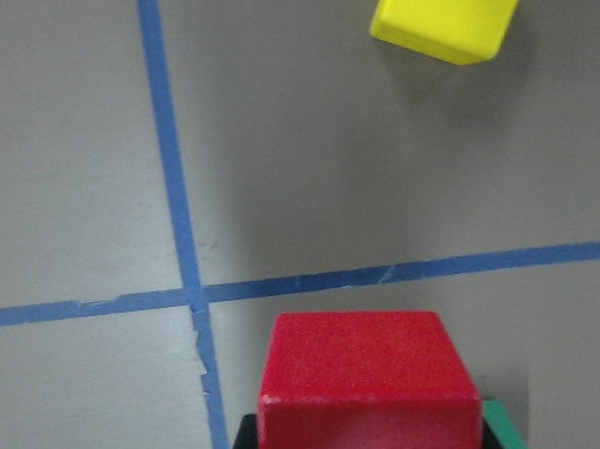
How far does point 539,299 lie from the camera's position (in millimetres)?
291

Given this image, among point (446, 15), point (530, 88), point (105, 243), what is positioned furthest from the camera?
point (105, 243)

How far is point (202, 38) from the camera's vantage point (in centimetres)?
26.7

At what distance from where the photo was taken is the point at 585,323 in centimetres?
29.4

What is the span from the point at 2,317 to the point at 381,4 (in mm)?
253

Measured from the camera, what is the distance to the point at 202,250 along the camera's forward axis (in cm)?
29.0

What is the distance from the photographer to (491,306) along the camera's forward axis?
11.52 inches

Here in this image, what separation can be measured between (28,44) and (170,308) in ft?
0.485

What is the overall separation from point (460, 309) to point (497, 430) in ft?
0.212

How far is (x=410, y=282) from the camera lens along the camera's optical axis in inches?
11.46

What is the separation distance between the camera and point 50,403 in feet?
1.022

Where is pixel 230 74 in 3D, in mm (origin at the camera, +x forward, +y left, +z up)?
(271, 34, 73)

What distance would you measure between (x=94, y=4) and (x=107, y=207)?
0.098 meters

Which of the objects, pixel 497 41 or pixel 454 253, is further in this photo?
pixel 454 253

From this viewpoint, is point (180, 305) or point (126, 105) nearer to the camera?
point (126, 105)

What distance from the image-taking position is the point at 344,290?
29.3 centimetres

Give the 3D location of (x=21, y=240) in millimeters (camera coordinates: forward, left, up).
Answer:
(291, 146, -8)

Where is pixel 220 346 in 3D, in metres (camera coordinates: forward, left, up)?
(0.302, 0.044, -0.068)

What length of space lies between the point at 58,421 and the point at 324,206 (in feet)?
0.648

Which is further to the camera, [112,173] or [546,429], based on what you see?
[546,429]

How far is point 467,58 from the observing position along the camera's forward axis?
0.776 feet

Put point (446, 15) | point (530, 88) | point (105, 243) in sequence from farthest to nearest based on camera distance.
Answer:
point (105, 243) → point (530, 88) → point (446, 15)

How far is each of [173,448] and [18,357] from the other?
10.1cm
